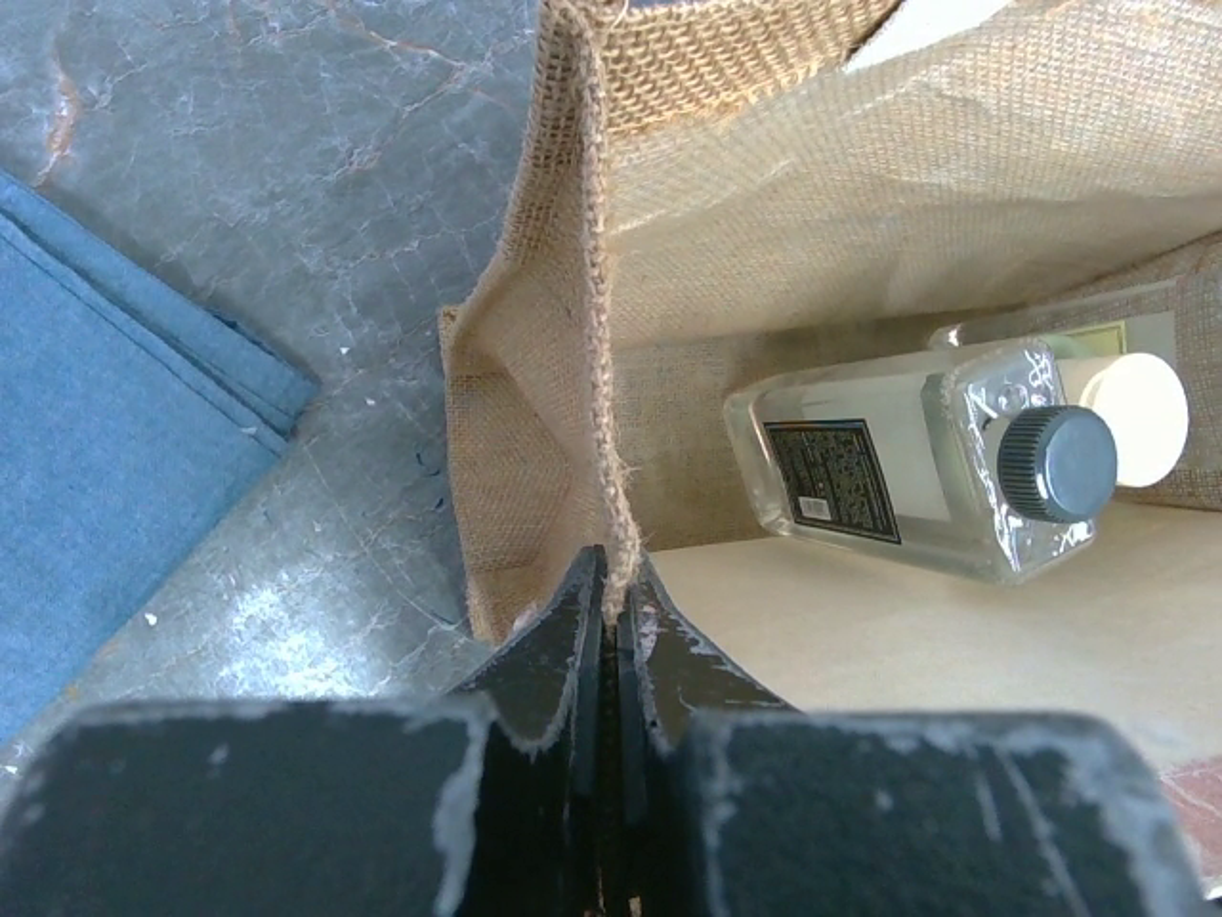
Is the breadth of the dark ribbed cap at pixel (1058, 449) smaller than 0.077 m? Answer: yes
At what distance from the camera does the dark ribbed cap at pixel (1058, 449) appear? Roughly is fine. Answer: Looks like 0.21 m.
